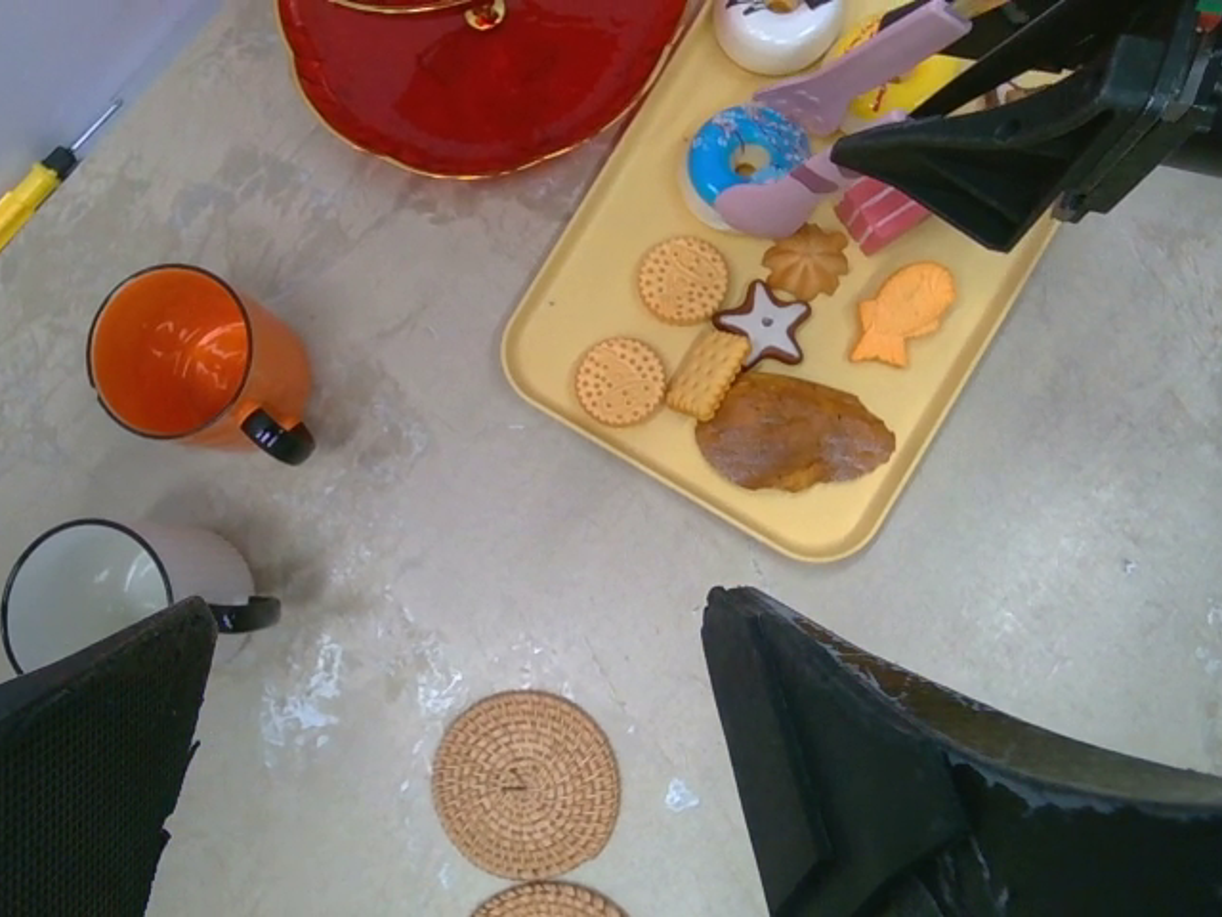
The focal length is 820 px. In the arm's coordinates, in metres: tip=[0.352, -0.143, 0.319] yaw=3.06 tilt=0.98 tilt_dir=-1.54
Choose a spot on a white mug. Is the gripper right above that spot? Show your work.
White mug: pixel (105, 572)
Going straight down, the gripper lands at: (588, 591)
Error right in the picture ≈ -0.238 m
Error up in the picture ≈ 0.009 m
Picture right, in the arm's axes = (cos(yaw), sin(yaw)) = (cos(3.06), sin(3.06)) = (-0.997, 0.082)
Picture up, in the arm's axes = (-sin(yaw), cos(yaw)) = (-0.082, -0.997)
Move = error right × picture right + error up × picture up = -0.238 × (-0.997, 0.082) + 0.009 × (-0.082, -0.997) = (0.237, -0.028) m
Goal = tip + move = (0.352, -0.143) + (0.237, -0.028) = (0.589, -0.171) m
Distance to move = √(0.237² + (-0.028)²) = 0.239 m
Lined up (within 0.02 m)? 0.239 ≥ 0.02, so no
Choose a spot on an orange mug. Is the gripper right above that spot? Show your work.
Orange mug: pixel (195, 358)
Going straight down, the gripper lands at: (588, 591)
Error right in the picture ≈ -0.225 m
Error up in the picture ≈ 0.132 m
Picture right, in the arm's axes = (cos(yaw), sin(yaw)) = (cos(3.06), sin(3.06)) = (-0.997, 0.082)
Picture up, in the arm's axes = (-sin(yaw), cos(yaw)) = (-0.082, -0.997)
Move = error right × picture right + error up × picture up = -0.225 × (-0.997, 0.082) + 0.132 × (-0.082, -0.997) = (0.214, -0.150) m
Goal = tip + move = (0.352, -0.143) + (0.214, -0.150) = (0.566, -0.293) m
Distance to move = √(0.214² + (-0.150)²) = 0.261 m
Lined up (within 0.02 m)? 0.261 ≥ 0.02, so no
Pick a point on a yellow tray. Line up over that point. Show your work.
Yellow tray: pixel (820, 524)
Going straight down, the gripper lands at: (588, 591)
Error right in the picture ≈ 0.122 m
Error up in the picture ≈ 0.035 m
Picture right, in the arm's axes = (cos(yaw), sin(yaw)) = (cos(3.06), sin(3.06)) = (-0.997, 0.082)
Picture up, in the arm's axes = (-sin(yaw), cos(yaw)) = (-0.082, -0.997)
Move = error right × picture right + error up × picture up = 0.122 × (-0.997, 0.082) + 0.035 × (-0.082, -0.997) = (-0.125, -0.025) m
Goal = tip + move = (0.352, -0.143) + (-0.125, -0.025) = (0.227, -0.168) m
Distance to move = √((-0.125)² + (-0.025)²) = 0.127 m
Lined up before the move (within 0.02 m)? 0.127 ≥ 0.02, so no
